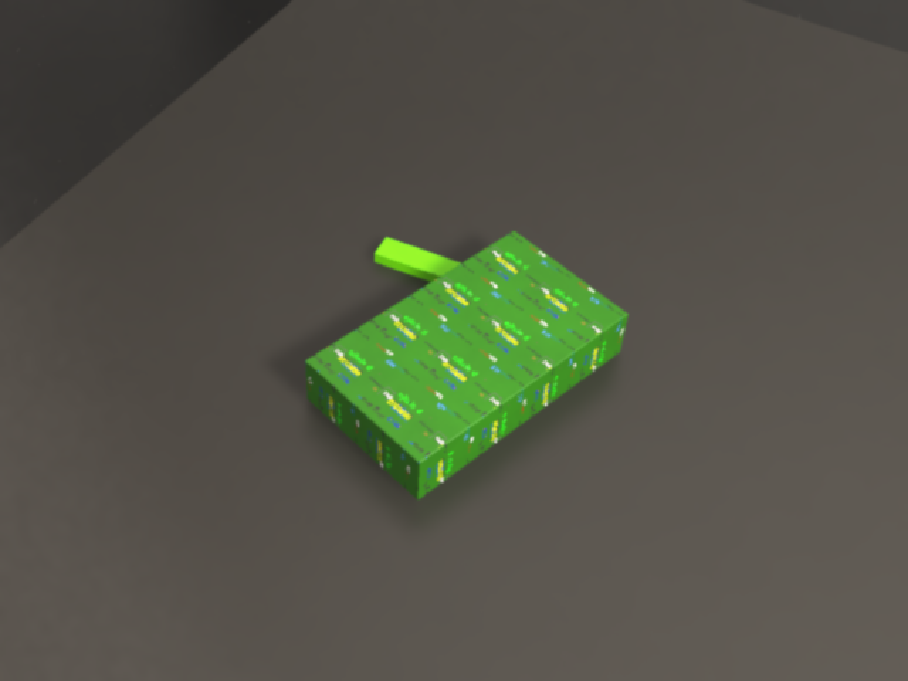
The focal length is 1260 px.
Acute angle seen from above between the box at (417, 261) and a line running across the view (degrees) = 24 degrees
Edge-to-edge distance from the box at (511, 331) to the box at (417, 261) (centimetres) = 0.7 cm
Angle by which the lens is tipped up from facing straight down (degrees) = 43 degrees
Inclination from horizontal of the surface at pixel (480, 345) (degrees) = 0 degrees
